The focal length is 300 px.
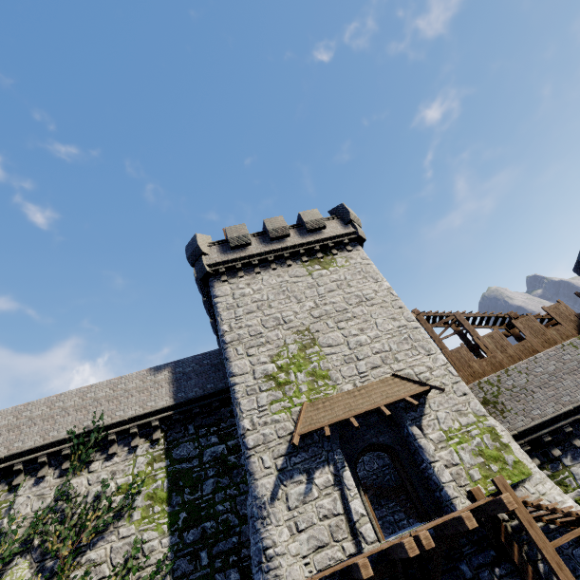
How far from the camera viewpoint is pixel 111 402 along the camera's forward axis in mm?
15592

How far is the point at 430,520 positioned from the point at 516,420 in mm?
6790

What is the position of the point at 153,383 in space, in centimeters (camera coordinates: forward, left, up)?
(1623, 728, -499)

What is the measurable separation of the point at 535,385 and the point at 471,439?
5590 mm

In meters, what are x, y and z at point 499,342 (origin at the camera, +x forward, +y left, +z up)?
(16.75, -11.49, -2.85)

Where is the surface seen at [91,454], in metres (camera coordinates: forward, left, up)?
(14.35, 9.32, -7.70)

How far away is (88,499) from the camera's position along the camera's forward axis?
13270 millimetres

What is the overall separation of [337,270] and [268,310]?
5019 mm

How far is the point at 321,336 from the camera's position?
15.1 m

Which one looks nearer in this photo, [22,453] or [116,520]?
[116,520]

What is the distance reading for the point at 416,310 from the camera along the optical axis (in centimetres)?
1976

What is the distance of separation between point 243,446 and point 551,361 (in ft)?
49.6

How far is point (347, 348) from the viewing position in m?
14.6

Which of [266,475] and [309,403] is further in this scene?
[309,403]

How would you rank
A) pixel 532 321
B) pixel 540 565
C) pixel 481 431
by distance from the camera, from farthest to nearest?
pixel 532 321
pixel 481 431
pixel 540 565

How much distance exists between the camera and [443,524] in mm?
9514

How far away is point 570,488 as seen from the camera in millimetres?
12587

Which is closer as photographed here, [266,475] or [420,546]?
[420,546]

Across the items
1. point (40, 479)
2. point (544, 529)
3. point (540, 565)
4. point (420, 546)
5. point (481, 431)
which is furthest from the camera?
point (40, 479)

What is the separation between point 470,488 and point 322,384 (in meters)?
6.20

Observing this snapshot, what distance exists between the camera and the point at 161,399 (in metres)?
15.7

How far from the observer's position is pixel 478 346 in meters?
17.7

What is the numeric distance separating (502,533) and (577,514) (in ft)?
7.15
